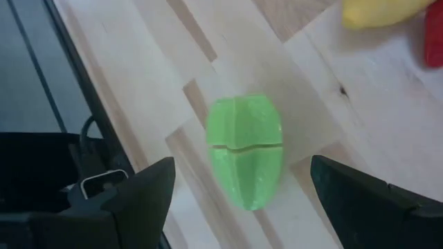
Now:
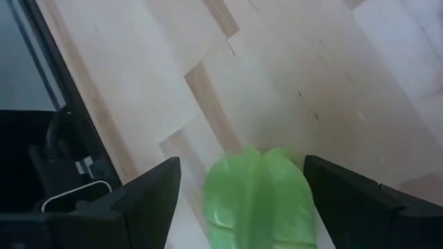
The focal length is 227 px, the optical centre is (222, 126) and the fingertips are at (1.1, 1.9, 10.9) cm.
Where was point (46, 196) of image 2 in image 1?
[81, 178]
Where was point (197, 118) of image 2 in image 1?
[192, 119]
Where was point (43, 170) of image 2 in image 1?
[78, 161]
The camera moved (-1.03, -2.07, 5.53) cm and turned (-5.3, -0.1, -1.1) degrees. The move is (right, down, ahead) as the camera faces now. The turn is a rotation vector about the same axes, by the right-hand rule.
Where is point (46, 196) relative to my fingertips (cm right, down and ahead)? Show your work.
Match in image 1: (81, 178)
Lens distortion: small
Corrected for the turn = (81, 178) rotated by (5.3, 0.1, 1.1) degrees = (83, 154)
Shift in y = 154 − 196 = -42 px
Pixels from centre = 154 − 126 = 28 px
Depth = (focal length × move down − pixels from centre × move ahead) / shift = (227 × (-2.07) − 28 × 5.53) / (-42) = (-469.89 − 154.84) / (-42) = -624.73 / (-42) = 14.9 cm
Right of the camera ≈ -11.8 cm
Down from the camera ≈ 4.7 cm
From the fingertips = (right, down, depth) − fingertips = (-11.8, 4.7, 14.9) − (1.1, 1.9, 10.9) = (-12.9, 2.8, 4.0) cm
If I closed now, would that point be between the fingertips? no
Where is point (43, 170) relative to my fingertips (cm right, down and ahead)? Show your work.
Match in image 1: (78, 161)
Lens distortion: small
Corrected for the turn = (78, 161) rotated by (5.3, 0.1, 1.1) degrees = (79, 137)
Shift in x = 79 − 43 = 36 px
Pixels from centre = 79 − 222 = -143 px
Depth = (focal length × move right − pixels from centre × move ahead) / shift = (227 × (-1.03) − (-143) × 5.53) / 36 = (-233.81 − (-790.79)) / 36 = 556.98 / 36 = 15.5 cm
Right of the camera ≈ -12.4 cm
Down from the camera ≈ 3.1 cm
From the fingertips = (right, down, depth) − fingertips = (-12.4, 3.1, 15.5) − (1.1, 1.9, 10.9) = (-13.5, 1.2, 4.6) cm
If I closed now, would that point be between the fingertips? no
